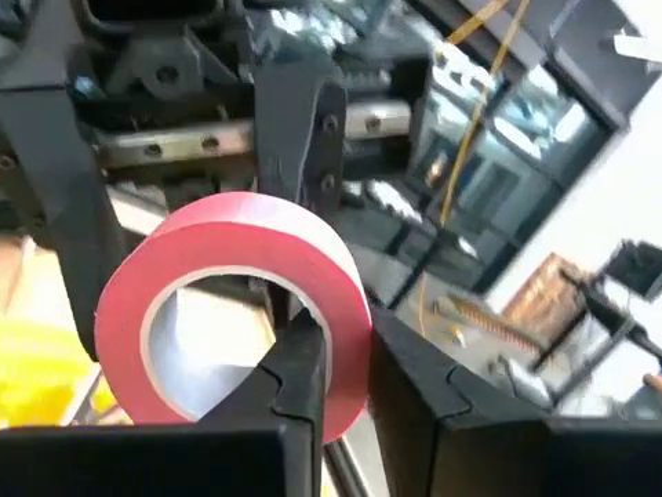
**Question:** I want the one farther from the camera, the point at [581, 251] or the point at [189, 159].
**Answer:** point at [581, 251]

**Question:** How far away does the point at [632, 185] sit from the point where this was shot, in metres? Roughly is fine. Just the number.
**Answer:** 3.4

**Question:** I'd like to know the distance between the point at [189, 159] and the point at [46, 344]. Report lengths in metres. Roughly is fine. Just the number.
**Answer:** 0.2

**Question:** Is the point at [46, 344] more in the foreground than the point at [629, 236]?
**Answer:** Yes.

